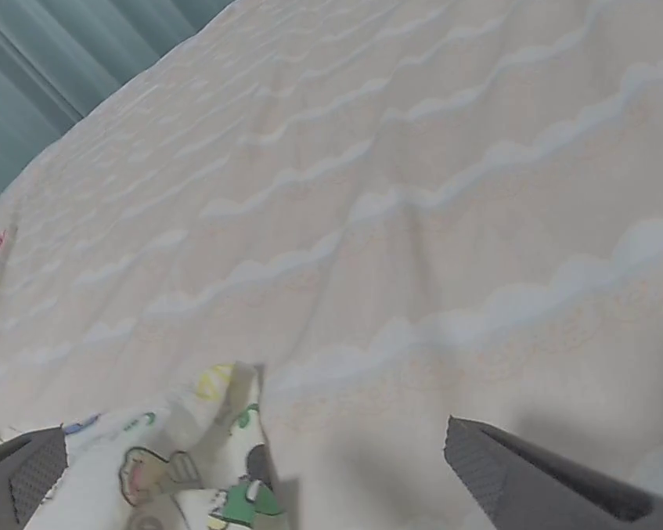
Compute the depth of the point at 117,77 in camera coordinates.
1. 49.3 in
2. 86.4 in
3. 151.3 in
1

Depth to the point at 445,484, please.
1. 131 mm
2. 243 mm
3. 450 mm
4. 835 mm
1

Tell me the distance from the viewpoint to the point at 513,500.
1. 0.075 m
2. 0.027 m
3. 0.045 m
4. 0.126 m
1

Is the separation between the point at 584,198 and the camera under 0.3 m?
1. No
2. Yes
2

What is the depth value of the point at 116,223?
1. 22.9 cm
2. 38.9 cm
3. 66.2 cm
2

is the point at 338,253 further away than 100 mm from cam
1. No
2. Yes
2

